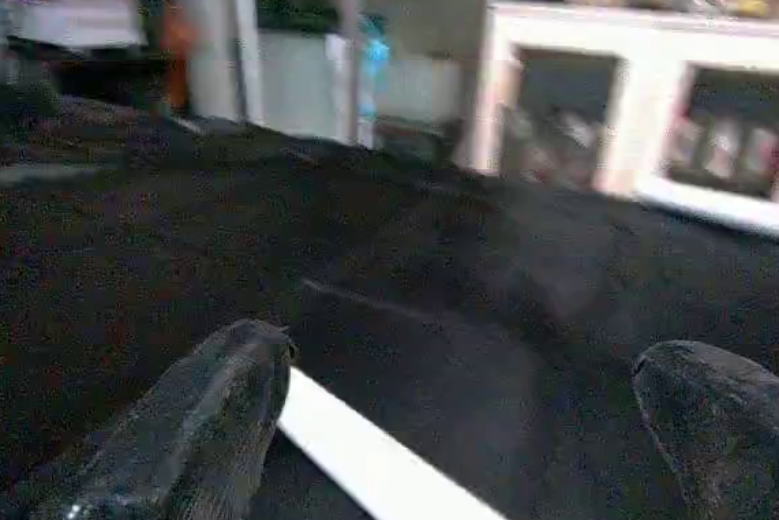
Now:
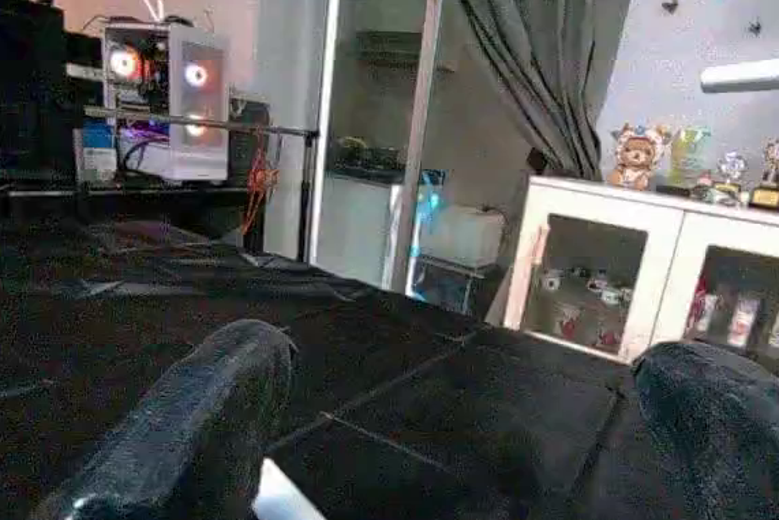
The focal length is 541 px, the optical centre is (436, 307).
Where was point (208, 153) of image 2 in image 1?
[109, 11]
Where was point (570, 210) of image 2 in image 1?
[537, 39]
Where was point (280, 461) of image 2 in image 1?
hidden
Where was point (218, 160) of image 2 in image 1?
[125, 19]
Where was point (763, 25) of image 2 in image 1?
out of view
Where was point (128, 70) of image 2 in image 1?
out of view
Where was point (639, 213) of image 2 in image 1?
[612, 35]
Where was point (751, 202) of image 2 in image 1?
[731, 11]
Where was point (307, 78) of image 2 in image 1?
out of view
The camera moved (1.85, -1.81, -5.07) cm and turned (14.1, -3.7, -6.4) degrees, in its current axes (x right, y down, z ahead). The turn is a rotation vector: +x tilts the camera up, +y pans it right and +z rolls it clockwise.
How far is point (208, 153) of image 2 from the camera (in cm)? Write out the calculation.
Same point in image 1: (109, 11)
Lens distortion: small
Corrected for the turn = (109, 11) rotated by (-14.1, 3.7, 6.4) degrees = (207, 145)
Shift in y = 145 - 153 = -8 px, too small to triangulate
Estimated depth ≈ 157.9 cm
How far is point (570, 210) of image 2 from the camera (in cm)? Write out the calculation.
Same point in image 1: (537, 39)
Lens distortion: small
Corrected for the turn = (537, 39) rotated by (-14.1, 3.7, 6.4) degrees = (584, 200)
Shift in x = 584 - 570 = 14 px
Pixels from centre = 584 - 436 = 148 px
Depth = (focal length · move right - pixels from centre · move ahead) / shift = (541 · 1.85 - 148 · (-5.07)) / 14 = (1000.85 - (-750.36)) / 14 = 1751.21 / 14 = 125.1 cm
